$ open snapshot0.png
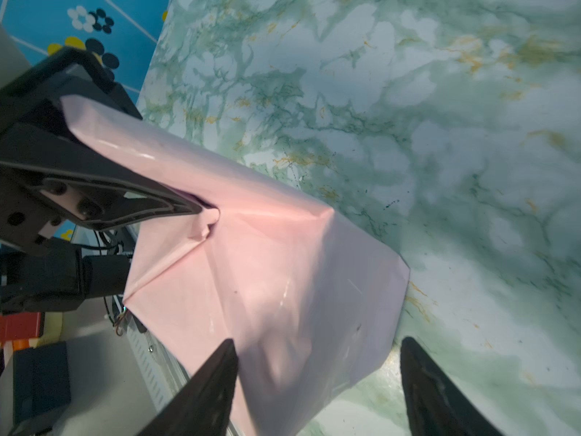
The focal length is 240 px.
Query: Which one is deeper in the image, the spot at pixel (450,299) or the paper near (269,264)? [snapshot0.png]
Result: I think the spot at pixel (450,299).
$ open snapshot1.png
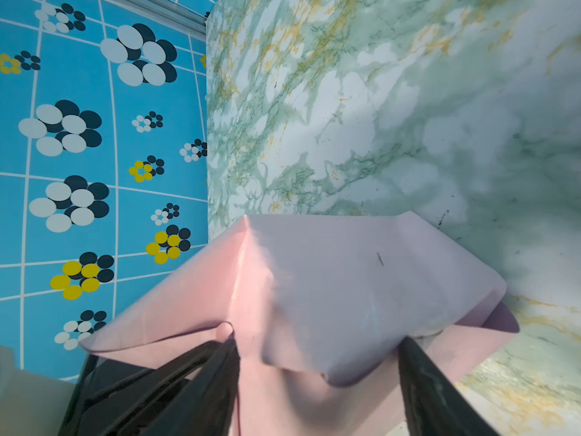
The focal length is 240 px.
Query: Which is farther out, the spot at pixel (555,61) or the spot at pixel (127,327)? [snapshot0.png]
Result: That's the spot at pixel (127,327).
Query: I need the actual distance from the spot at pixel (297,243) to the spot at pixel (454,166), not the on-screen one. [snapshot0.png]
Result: I'd say 14.8 centimetres.
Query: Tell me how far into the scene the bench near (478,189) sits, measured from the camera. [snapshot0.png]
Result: It's roughly 16.0 centimetres from the lens.
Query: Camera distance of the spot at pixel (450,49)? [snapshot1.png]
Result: Around 15.5 centimetres.
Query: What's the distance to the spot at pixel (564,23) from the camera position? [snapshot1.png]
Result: The camera is 10.8 centimetres from the spot at pixel (564,23).
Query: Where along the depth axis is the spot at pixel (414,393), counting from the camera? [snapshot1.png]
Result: The depth is 7.2 centimetres.
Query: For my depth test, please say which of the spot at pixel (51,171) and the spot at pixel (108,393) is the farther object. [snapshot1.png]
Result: the spot at pixel (51,171)
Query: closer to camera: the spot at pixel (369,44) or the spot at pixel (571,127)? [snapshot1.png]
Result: The spot at pixel (571,127) is nearer the lens.
